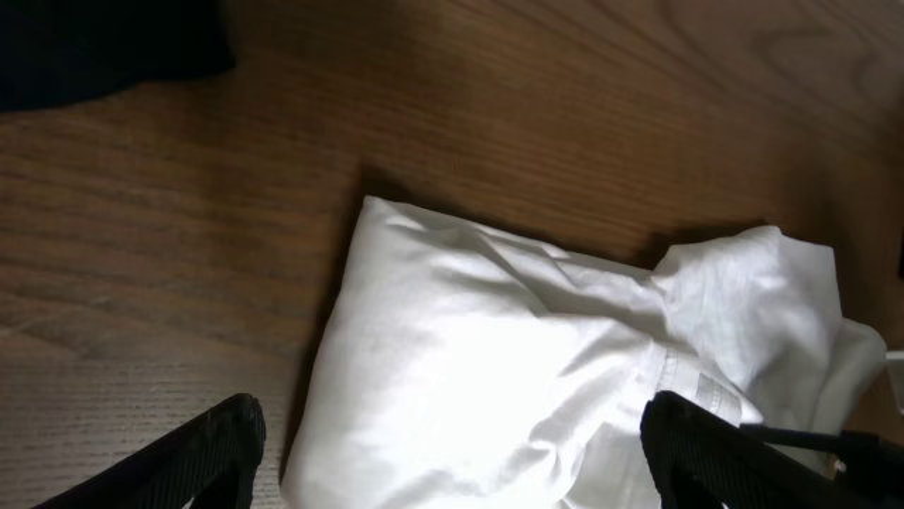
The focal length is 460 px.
Operator: To get my fingers lined up with the black garment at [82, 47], which way and how far do I move sideways? (Unit: centimeters) No need to be exact.
Robot: left by 13
Operator: how far r the fingers from the white cloth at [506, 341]
(Unit: centimeters) No need to be exact. Just the number.
Robot: 12
Operator: Robot self-check: advance 20 cm in gripper direction; still short of the black garment?
Robot: No.
